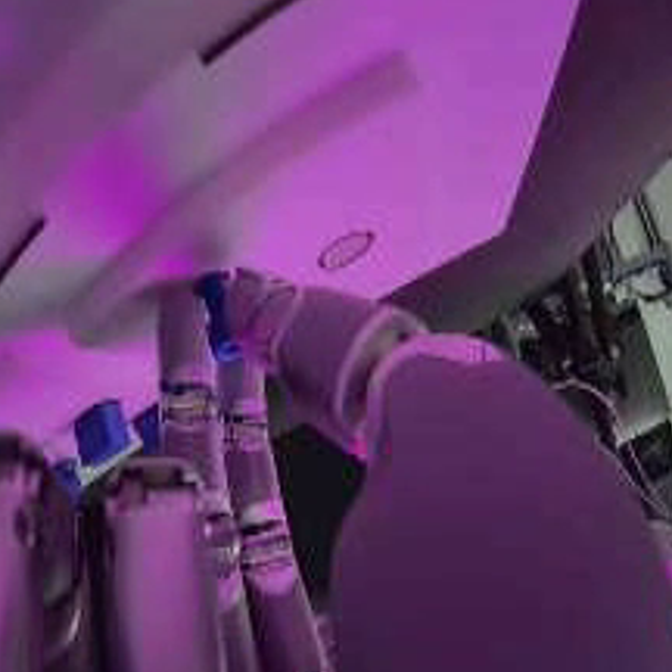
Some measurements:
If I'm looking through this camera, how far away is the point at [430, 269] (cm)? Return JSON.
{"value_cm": 24.7}
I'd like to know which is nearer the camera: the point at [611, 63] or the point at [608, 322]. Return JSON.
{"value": "point at [611, 63]"}
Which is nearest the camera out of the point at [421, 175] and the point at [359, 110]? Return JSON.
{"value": "point at [359, 110]"}
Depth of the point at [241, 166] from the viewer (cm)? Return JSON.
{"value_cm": 9.6}
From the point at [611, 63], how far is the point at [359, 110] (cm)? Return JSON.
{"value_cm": 9.8}
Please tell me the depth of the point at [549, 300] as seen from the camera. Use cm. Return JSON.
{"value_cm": 60.0}
